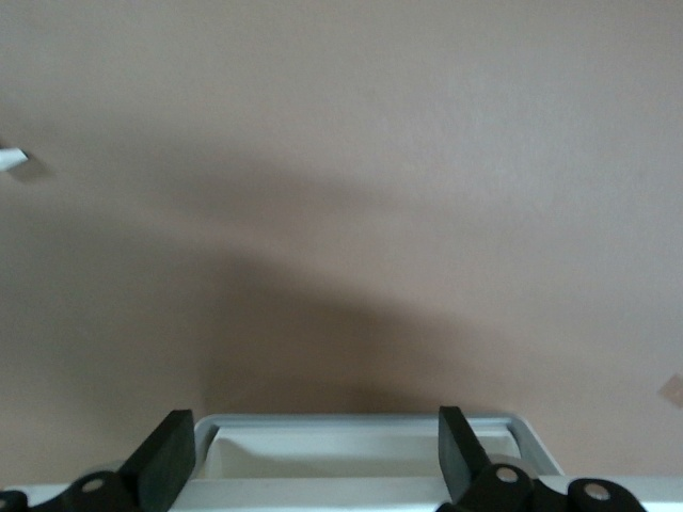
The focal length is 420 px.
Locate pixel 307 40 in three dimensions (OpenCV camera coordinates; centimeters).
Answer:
(-2.6, -15.3, 28.6)

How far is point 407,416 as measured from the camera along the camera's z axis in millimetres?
359

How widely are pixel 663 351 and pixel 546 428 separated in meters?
0.117

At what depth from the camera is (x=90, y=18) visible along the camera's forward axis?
0.282 meters

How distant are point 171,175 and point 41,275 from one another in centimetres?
13.9

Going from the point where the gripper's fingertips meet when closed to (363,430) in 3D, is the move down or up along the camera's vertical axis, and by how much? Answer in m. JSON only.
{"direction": "down", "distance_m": 0.081}

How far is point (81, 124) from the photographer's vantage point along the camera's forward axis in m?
0.299

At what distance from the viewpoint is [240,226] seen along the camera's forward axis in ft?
1.049

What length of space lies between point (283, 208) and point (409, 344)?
0.152 meters

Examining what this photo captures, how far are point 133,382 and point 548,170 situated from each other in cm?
38.0

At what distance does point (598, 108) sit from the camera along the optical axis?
0.298 m

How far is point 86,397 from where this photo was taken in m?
0.359

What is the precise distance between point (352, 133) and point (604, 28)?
0.617 ft

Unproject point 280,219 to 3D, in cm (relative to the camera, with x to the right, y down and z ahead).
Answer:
(-5.0, -3.2, 31.8)

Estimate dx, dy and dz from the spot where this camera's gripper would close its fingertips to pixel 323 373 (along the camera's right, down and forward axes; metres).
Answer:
(-0.008, 0.034, 0.189)

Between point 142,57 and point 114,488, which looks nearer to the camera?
point 114,488

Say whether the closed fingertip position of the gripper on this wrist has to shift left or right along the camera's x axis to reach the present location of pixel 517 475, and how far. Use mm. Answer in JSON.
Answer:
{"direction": "right", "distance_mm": 53}

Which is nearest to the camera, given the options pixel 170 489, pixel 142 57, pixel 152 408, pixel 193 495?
pixel 170 489

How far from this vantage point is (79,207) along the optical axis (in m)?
0.315

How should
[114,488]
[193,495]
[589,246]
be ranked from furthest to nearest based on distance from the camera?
[589,246] → [193,495] → [114,488]

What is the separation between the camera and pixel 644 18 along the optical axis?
28.3 centimetres

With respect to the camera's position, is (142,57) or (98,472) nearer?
(98,472)

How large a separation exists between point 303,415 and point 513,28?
0.343 meters

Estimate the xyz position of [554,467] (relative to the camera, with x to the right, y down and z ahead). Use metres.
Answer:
(0.151, 0.150, 0.296)

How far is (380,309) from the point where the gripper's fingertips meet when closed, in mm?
179

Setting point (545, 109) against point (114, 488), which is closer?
point (114, 488)

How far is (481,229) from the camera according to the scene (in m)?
0.321
